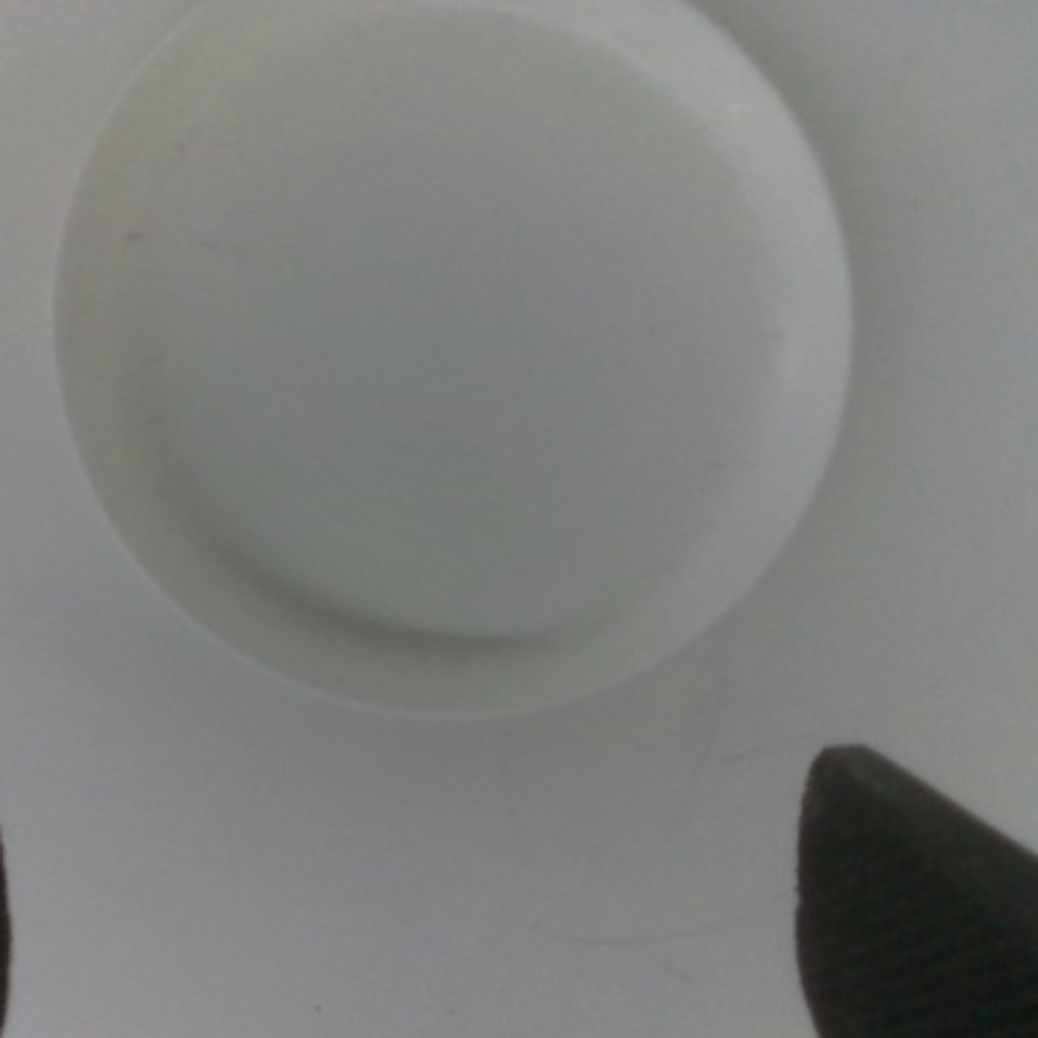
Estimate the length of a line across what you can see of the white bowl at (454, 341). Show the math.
Physical span ≈ 18.3 cm
Edge pixels: (56, 357), (849, 357)
Apparent span = 849 - 56 = 793 px
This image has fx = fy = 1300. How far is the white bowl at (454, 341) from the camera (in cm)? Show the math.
Distance from the camera = focal length * physical span / apparent span = 1300 * 18.3 / 793 = 30.0 cm
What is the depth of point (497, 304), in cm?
31.4
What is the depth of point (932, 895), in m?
0.09
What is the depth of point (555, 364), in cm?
31.3
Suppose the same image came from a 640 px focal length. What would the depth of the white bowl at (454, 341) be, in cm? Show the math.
Distance from the camera = focal length * physical span / apparent span = 640 * 18.3 / 793 = 14.8 cm
